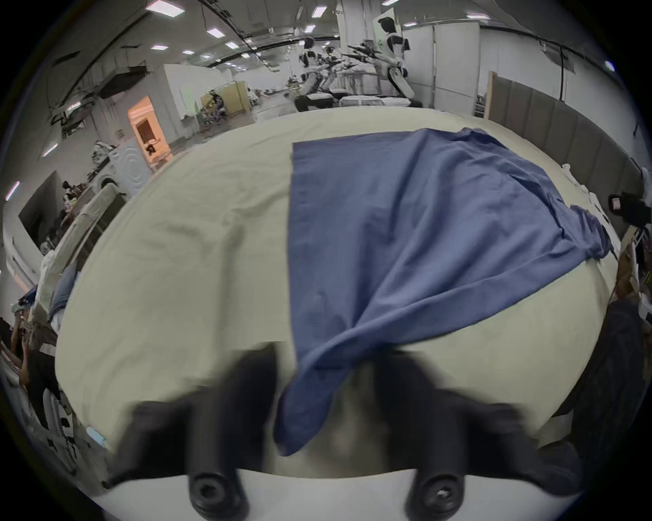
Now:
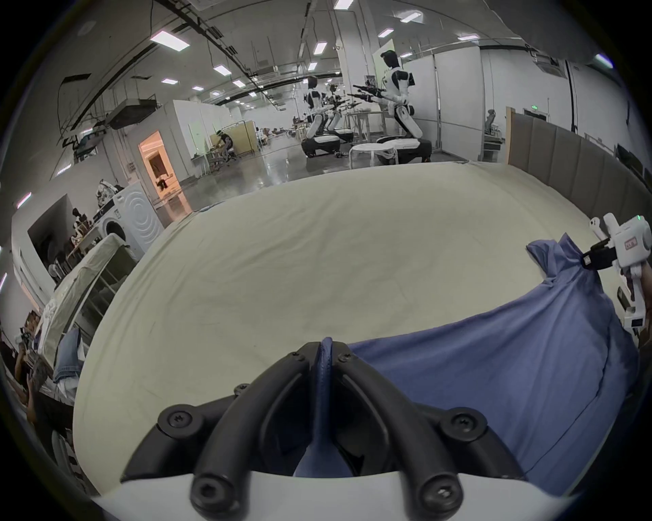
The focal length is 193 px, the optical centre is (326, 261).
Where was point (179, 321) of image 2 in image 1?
[192, 181]
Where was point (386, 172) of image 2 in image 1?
[369, 107]
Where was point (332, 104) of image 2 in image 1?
[327, 64]
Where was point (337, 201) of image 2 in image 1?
[324, 118]
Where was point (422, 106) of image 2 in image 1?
[417, 72]
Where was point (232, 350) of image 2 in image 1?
[239, 174]
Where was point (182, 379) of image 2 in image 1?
[192, 201]
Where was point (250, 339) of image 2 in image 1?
[254, 167]
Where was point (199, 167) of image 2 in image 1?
[189, 128]
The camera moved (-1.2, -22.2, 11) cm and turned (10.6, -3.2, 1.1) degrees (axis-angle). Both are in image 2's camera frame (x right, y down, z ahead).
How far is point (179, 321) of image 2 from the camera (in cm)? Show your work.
Match in image 1: (192, 181)
Lens distortion: too large to triangulate
Depth by eye ≈ 28.2 cm
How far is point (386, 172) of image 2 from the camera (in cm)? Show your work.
Match in image 1: (369, 107)
Lens distortion: too large to triangulate
Depth by eye ≈ 68.5 cm
